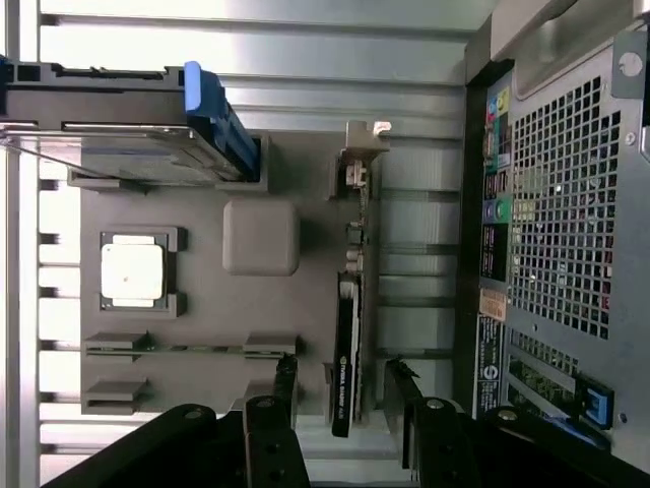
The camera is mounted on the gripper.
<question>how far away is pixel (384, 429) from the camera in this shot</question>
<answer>About 307 millimeters.</answer>
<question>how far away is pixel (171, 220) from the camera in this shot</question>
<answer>About 289 millimeters.</answer>
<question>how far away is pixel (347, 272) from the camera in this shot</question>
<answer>About 233 millimeters.</answer>
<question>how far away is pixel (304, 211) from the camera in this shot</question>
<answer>About 293 millimeters.</answer>
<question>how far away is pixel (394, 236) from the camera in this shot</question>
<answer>About 302 millimeters.</answer>
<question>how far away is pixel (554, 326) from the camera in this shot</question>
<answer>About 197 millimeters.</answer>
